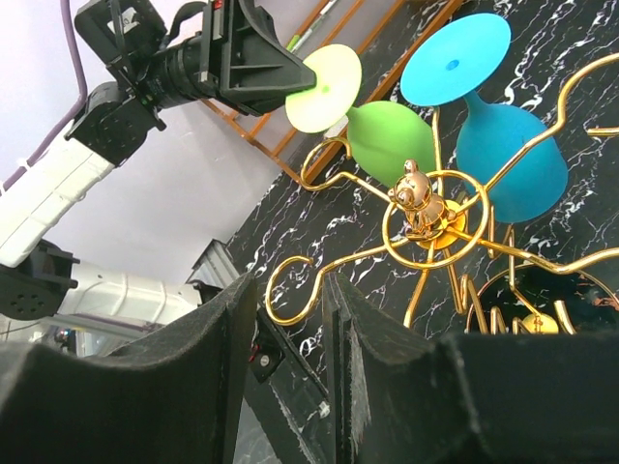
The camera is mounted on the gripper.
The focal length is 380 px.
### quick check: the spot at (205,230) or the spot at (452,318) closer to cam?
The spot at (452,318)

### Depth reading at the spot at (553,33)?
56.6 cm

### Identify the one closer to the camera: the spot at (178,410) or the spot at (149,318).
The spot at (178,410)

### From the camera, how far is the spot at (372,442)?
7.1 cm

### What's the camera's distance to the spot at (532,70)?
56.5 cm

